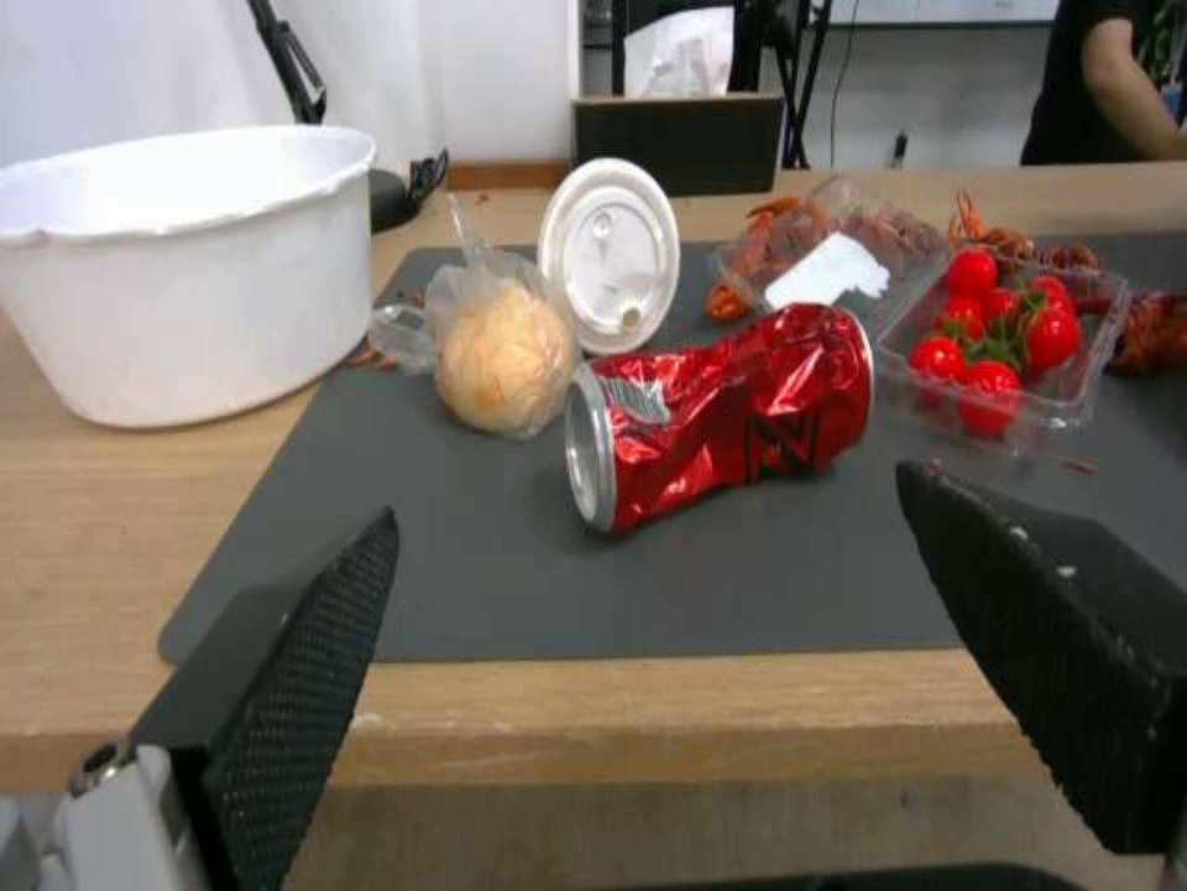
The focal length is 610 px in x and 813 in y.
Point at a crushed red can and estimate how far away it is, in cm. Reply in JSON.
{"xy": [665, 428], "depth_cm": 25.2}
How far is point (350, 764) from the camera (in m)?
0.206
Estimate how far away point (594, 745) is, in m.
0.201
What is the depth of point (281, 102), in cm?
72.0
